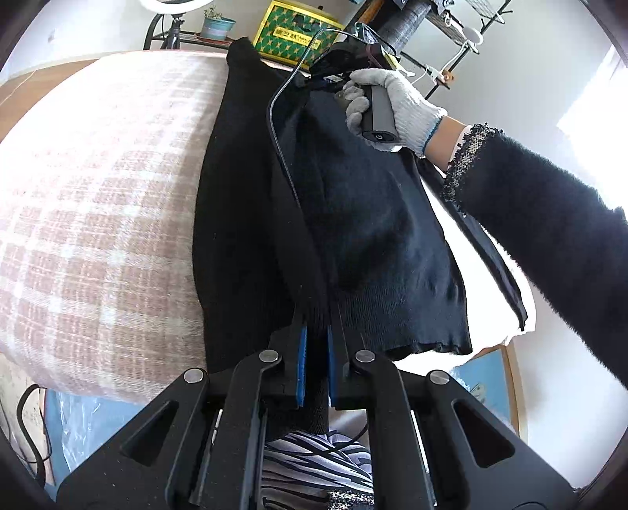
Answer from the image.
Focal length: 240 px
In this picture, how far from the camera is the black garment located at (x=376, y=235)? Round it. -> 22cm
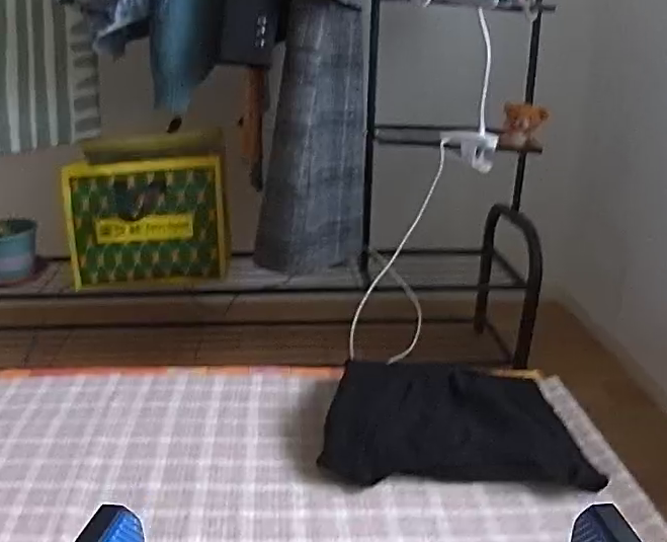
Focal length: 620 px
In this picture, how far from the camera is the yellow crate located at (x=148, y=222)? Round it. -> 119cm
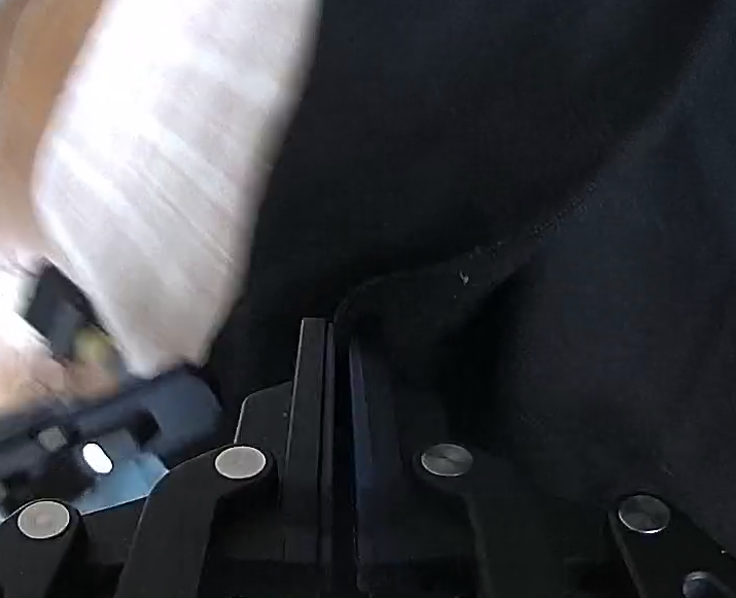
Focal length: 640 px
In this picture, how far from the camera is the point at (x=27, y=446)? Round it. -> 14cm
